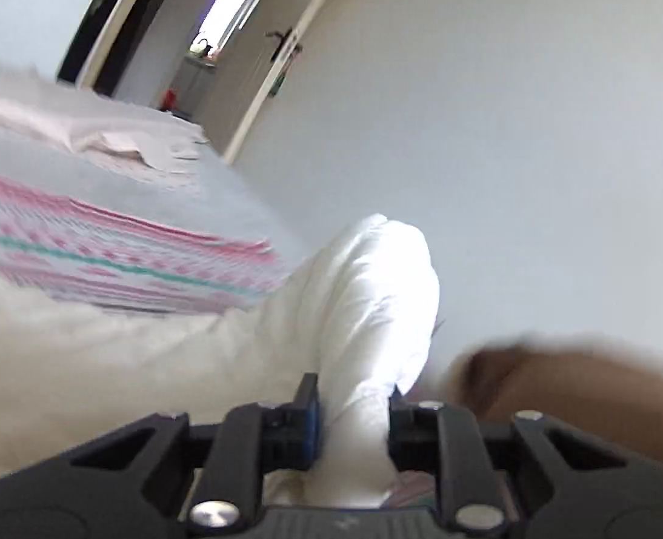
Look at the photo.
Give a pixel on a wall, and its distance along the optical axis in inches. Don't guess: give 'null' if it isn't shown.
(x=583, y=100), 38.7 in
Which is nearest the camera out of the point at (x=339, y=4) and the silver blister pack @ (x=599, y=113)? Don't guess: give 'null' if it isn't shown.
null
